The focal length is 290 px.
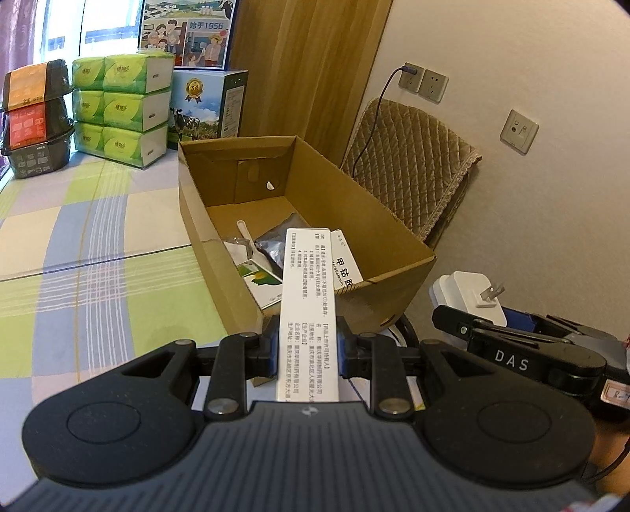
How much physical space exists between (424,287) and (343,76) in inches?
29.19

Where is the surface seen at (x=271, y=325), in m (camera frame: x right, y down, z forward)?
(-0.017, 0.033, 0.129)

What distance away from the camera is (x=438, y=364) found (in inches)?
3.07

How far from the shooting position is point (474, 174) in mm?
680

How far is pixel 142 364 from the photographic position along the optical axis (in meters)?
0.08

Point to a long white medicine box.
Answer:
(308, 299)

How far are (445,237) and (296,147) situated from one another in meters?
0.54

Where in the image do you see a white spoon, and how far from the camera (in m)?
(246, 234), 0.463 m

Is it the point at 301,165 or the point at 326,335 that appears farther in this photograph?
the point at 301,165

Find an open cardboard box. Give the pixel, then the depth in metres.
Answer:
[393,220], 0.357 metres

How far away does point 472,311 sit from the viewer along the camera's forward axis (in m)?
0.20

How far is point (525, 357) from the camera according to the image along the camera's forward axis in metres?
0.11

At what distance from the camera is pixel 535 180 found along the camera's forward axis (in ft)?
1.76

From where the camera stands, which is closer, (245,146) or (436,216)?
(245,146)

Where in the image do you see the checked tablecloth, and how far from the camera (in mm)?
[78, 275], 324 mm

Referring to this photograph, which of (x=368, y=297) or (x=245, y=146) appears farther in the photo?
(x=245, y=146)

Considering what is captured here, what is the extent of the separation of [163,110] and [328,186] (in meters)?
0.41

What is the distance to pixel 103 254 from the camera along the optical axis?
0.36 meters

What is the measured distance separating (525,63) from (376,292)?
0.71 metres

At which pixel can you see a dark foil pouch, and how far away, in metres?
(273, 246), 0.400 metres

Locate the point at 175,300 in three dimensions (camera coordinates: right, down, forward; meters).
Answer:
(-0.172, 0.062, 0.347)

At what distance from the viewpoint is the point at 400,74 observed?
2.570ft
